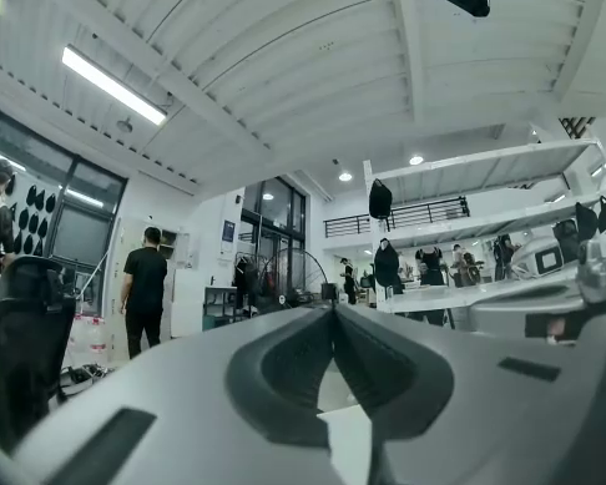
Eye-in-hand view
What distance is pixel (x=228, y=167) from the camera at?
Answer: 9.3ft or so.
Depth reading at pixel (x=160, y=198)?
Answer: That's 9.2ft.
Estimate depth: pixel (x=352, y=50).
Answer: Estimated at 3.3ft.
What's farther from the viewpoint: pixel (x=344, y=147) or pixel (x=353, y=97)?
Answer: Pixel (x=344, y=147).
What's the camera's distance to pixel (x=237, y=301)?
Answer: Around 12.7ft.
